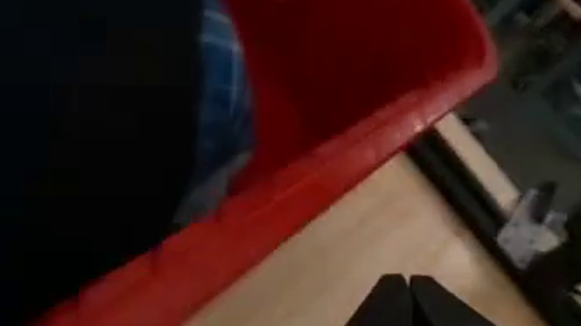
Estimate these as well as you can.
Prompt: I want to know how far the spot at pixel [428, 13] is from the spot at pixel [438, 147].
Options: 597 millimetres | 1274 millimetres | 279 millimetres
Response: 279 millimetres

Prompt: Out of the spot at pixel [512, 274] and the spot at pixel [56, 32], which is closer in?
Options: the spot at pixel [56, 32] | the spot at pixel [512, 274]
Response: the spot at pixel [56, 32]

Prompt: What's the depth of the spot at pixel [438, 147] in this frame?
Options: 726 millimetres | 500 millimetres
Response: 726 millimetres

Prompt: The spot at pixel [451, 220] is further than the spot at pixel [428, 13] by how much?
Options: 194 millimetres | 138 millimetres | 69 millimetres | 97 millimetres
Response: 194 millimetres

Prompt: Tell me the distance from the viewpoint to the spot at pixel [578, 18].
Options: 1205 millimetres | 4614 millimetres | 2358 millimetres | 616 millimetres
Response: 2358 millimetres

Prompt: From where this photo was taken, how far away is the spot at pixel [431, 0]?
Options: 475 millimetres | 294 millimetres
Response: 475 millimetres

Prompt: How far do you reckon the spot at pixel [578, 18] is from the spot at pixel [431, 0]?
Options: 4309 millimetres | 2249 millimetres
Response: 2249 millimetres

Prompt: Between the spot at pixel [512, 274] and the spot at pixel [56, 32], what's the distance?
Options: 587 millimetres | 311 millimetres
Response: 587 millimetres

